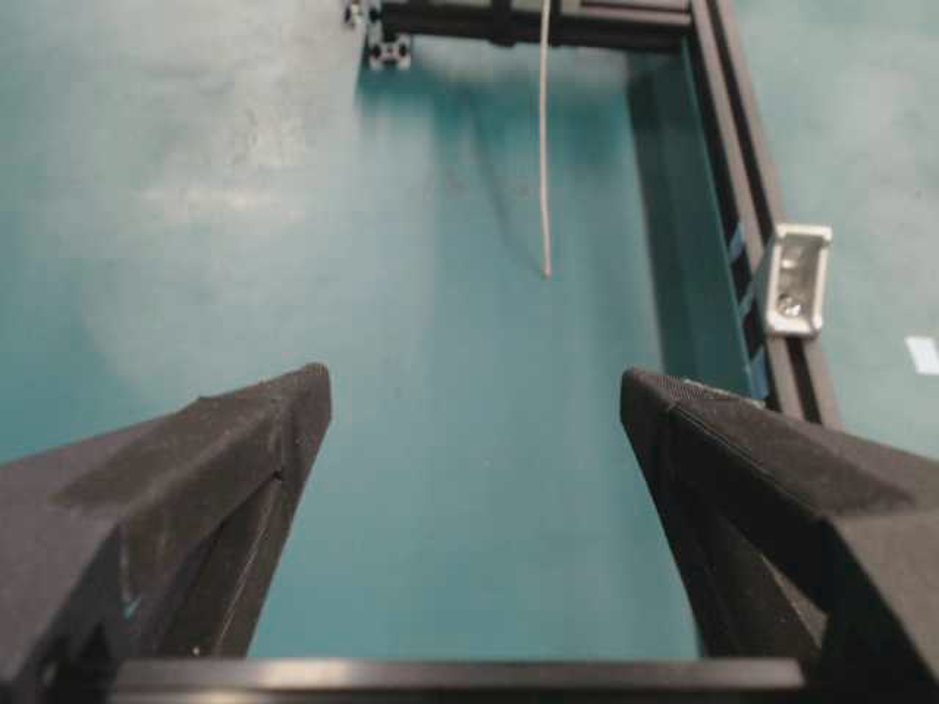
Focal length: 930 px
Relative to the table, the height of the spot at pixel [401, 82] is 0.0 cm.
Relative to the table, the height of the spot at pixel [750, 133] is 3.2 cm.
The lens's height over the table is 28.2 cm.
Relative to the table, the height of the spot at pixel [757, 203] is 2.9 cm.
